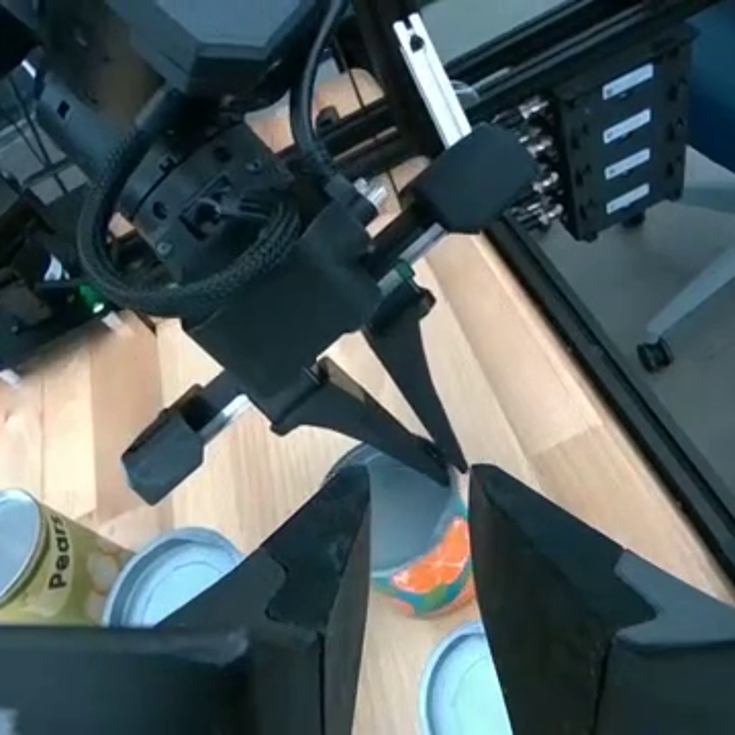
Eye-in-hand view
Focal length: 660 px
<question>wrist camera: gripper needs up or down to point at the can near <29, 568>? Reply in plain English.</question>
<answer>To point right at the can near <29, 568>, the image-frame shift for the gripper is down.</answer>
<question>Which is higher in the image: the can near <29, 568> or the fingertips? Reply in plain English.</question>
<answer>In the image, the fingertips appear higher than the can near <29, 568>.</answer>
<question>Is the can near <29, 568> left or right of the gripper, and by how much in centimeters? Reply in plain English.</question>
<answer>I need to move sideways to line up with the can near <29, 568>, and the move is 17.6 cm to the left.</answer>
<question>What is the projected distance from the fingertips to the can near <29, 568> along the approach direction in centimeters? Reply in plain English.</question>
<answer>The fingertips would draw level with the can near <29, 568> after a forward move of 18.3 cm.</answer>
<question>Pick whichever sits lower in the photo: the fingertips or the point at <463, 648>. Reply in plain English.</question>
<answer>In the photo, the point at <463, 648> appears lower than the fingertips.</answer>
